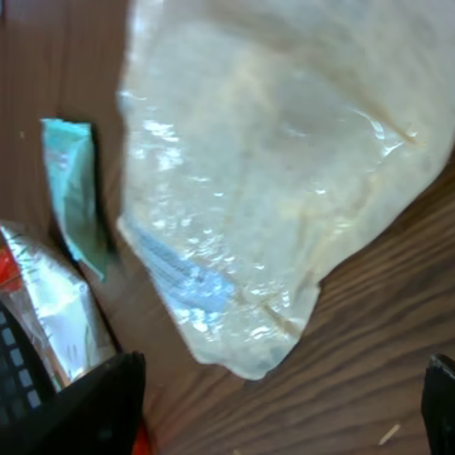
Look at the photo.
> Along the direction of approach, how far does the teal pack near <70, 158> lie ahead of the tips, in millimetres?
225
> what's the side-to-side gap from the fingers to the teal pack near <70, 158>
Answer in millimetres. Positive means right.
-159
